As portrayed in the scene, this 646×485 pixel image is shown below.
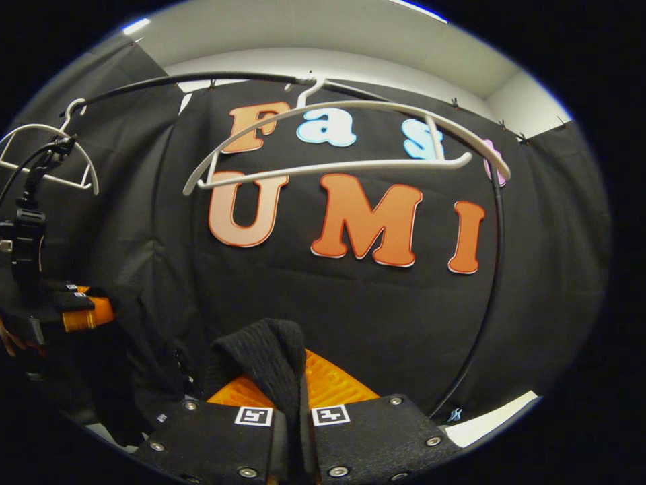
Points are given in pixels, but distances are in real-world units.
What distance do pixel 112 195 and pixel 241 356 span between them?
0.884 metres

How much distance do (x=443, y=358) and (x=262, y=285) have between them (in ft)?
2.792

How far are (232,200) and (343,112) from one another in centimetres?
61.9

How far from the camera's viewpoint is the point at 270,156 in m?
0.740

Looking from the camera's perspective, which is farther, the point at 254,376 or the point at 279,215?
the point at 279,215

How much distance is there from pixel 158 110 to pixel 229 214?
714mm

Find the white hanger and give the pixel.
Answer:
(351, 167)

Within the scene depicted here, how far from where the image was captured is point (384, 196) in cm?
72.9

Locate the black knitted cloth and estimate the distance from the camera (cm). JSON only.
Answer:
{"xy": [265, 357], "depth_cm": 9.3}

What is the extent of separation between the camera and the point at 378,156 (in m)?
0.742

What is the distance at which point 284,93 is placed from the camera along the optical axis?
76.4cm

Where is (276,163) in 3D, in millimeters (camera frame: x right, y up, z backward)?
(-164, 335, -738)

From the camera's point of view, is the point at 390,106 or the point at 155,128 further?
the point at 155,128

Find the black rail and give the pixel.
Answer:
[192, 77]

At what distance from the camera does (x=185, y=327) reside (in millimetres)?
738

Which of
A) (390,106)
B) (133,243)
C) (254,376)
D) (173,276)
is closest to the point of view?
(254,376)

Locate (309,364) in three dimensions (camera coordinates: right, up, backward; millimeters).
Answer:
(-5, -80, -106)

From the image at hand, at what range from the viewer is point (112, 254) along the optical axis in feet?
1.716

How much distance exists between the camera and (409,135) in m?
0.747

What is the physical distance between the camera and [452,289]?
2.342 feet
